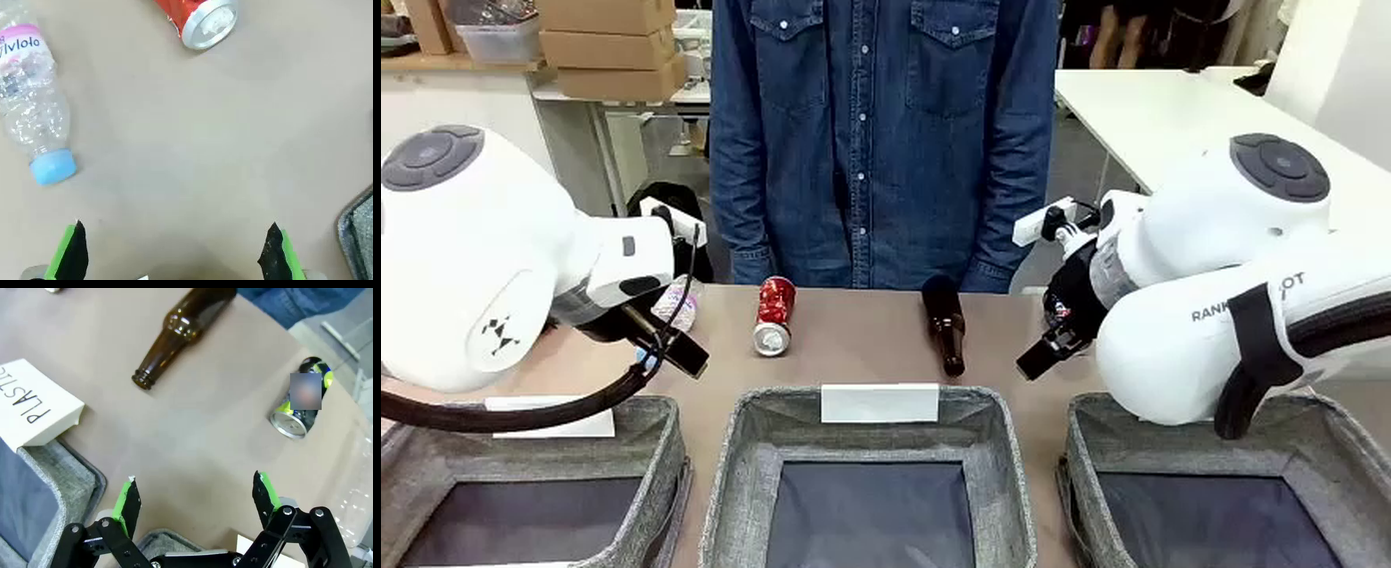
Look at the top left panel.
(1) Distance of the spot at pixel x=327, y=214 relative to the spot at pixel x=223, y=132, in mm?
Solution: 85 millimetres
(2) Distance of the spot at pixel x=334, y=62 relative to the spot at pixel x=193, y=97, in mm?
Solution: 103 millimetres
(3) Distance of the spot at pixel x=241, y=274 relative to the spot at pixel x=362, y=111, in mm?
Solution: 137 millimetres
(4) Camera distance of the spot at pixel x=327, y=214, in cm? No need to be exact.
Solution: 19 centimetres
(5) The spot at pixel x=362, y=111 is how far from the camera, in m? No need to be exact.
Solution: 0.20 metres
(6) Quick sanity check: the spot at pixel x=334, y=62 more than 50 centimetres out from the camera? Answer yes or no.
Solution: No
